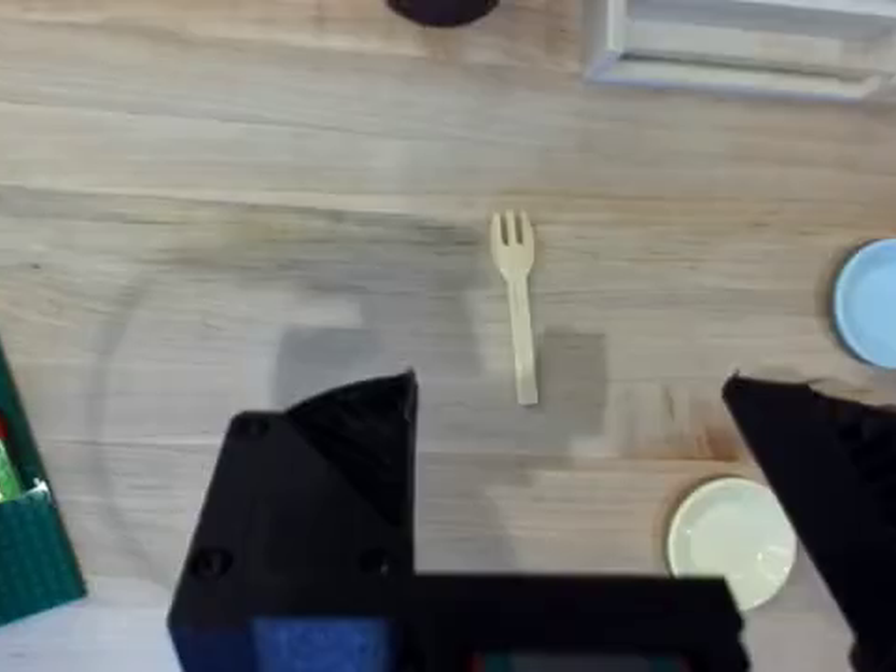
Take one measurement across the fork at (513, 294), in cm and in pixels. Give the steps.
True span ≈ 10.7 cm
Edges: (511, 209), (516, 392)
Span in the image = √((516 − 511)² + (392 − 209)²) = 183 px
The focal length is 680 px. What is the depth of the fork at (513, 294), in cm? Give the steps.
Distance = focal length × true span / span in the image = 680 × 10.7 / 183 = 39.8 cm
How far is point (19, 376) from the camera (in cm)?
36.9
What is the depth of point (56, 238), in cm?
37.1
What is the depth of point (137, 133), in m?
0.376
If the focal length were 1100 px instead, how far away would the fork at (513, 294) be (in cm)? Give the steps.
Distance = focal length × true span / span in the image = 1100 × 10.7 / 183 = 64.3 cm
